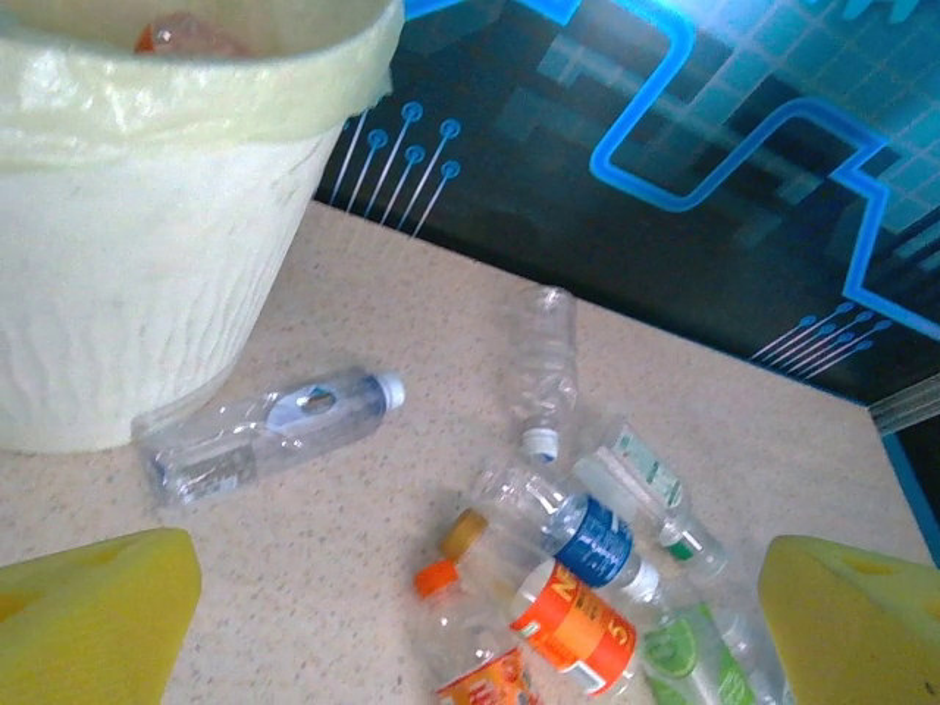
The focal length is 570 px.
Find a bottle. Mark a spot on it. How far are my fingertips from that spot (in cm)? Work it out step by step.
Where the fingertips would meet: at (477, 561), depth ~ 9.3 cm
Bottle: at (207, 454), depth ~ 34.6 cm
Forward = object depth - fingertip depth = 34.6 - 9.3 = 25.3 cm
Right of the fingertips ~ -16.1 cm
Down from the fingertips ~ 2.8 cm
Distance = sqrt(forward**2 + right**2 + down**2) = sqrt(25.3**2 + (-16.1)**2 + 2.8**2) = 30.1 cm
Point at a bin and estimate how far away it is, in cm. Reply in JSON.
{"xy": [162, 176], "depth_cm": 17.5}
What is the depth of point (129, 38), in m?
0.348
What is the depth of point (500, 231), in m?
0.611
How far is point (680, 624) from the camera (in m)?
0.427
